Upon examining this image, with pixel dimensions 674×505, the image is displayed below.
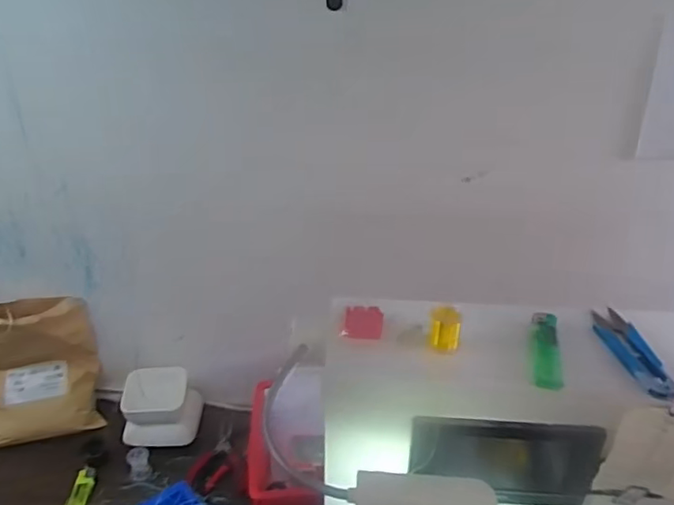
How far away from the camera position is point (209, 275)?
76.0 centimetres

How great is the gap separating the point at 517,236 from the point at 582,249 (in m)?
0.082

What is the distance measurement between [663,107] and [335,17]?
37.1 cm

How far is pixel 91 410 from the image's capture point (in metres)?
0.810

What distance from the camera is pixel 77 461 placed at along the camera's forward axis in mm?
736

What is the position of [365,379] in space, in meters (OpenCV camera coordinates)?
(0.021, 0.096, 0.436)

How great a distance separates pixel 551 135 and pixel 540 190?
0.069 meters

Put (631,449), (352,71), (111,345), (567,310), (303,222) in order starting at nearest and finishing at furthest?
(631,449), (567,310), (352,71), (303,222), (111,345)

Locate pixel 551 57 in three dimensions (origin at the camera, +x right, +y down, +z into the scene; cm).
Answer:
(24.8, -22.6, 67.6)

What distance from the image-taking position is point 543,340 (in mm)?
436

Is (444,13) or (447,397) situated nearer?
(447,397)

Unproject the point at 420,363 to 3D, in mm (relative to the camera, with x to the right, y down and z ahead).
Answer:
(63, 84, 440)

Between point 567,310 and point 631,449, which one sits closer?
point 631,449

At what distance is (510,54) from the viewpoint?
0.673 m

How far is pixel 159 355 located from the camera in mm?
797

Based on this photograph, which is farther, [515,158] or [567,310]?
[515,158]

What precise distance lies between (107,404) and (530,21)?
0.736 m

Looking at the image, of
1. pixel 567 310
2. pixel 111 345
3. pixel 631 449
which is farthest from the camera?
pixel 111 345

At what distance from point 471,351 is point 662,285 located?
0.410 metres

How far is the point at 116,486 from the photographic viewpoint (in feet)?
2.365

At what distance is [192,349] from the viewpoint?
810 millimetres

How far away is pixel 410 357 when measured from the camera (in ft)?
1.450

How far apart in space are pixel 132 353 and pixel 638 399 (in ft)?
2.023
